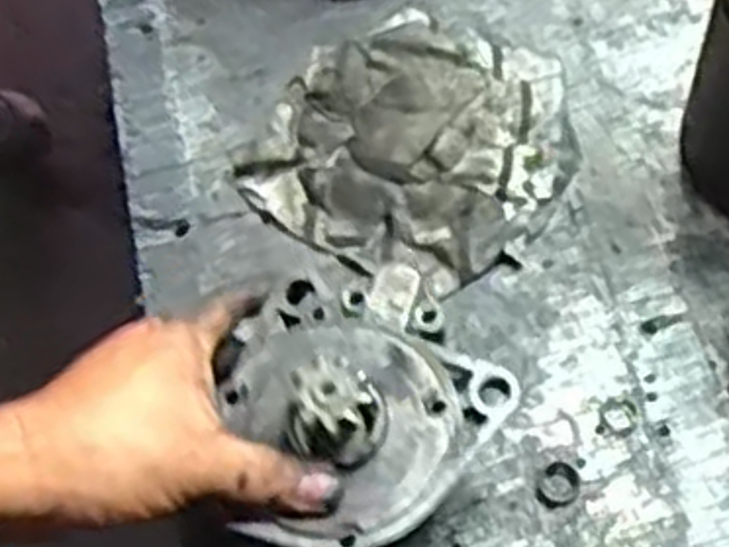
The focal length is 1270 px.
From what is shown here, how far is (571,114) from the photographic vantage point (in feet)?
2.34

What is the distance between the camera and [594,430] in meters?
0.64

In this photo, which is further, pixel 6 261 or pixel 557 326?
pixel 6 261

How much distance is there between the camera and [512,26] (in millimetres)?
752

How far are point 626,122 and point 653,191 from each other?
0.05 metres

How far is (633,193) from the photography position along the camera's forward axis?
695 mm

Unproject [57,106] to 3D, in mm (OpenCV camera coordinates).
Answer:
(-421, -230, 1806)

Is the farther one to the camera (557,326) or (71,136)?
(71,136)

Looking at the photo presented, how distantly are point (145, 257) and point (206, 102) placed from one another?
0.339ft

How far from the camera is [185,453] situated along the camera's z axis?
524 millimetres

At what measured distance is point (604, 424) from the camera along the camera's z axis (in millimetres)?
636

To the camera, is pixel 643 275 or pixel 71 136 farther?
pixel 71 136

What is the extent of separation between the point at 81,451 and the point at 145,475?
1.06 inches

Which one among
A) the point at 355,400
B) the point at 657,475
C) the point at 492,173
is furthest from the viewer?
the point at 492,173

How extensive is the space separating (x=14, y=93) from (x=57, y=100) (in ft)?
0.28

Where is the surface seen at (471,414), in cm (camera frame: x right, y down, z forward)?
(4.8, 6.4, 57.3)

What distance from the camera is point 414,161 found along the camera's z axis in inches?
27.15

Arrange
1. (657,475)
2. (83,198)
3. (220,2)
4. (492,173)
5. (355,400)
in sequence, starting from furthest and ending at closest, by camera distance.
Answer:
(83,198), (220,2), (492,173), (657,475), (355,400)

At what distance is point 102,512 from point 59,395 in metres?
0.05

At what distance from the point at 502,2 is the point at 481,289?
0.19 meters

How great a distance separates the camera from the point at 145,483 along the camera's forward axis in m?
0.52

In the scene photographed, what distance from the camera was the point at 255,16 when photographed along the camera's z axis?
76.6 cm

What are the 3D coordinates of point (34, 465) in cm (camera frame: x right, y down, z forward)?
(-12.7, 7.4, 50.6)
